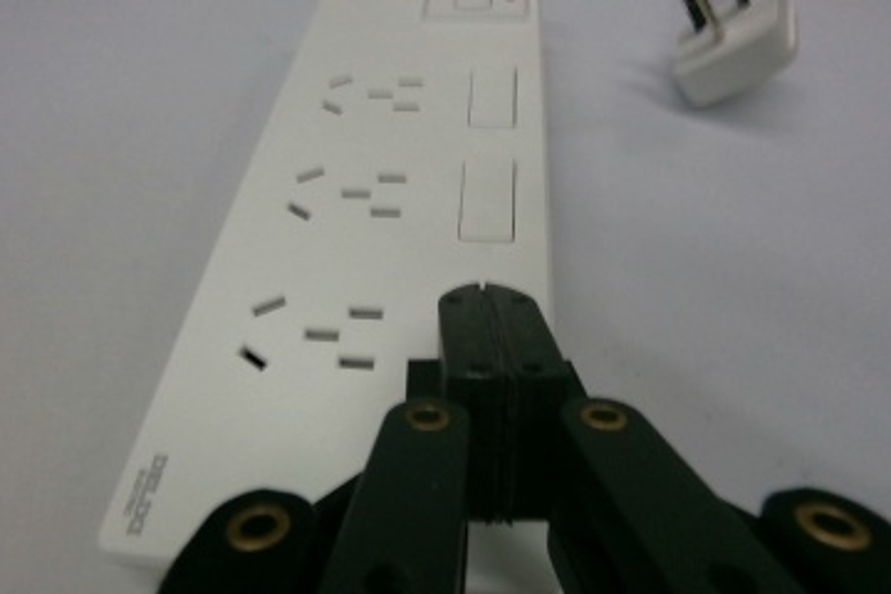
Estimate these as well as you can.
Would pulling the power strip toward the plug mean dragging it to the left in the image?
no
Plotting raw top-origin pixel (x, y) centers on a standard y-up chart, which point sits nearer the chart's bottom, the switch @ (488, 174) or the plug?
the plug
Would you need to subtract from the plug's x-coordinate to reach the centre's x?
yes
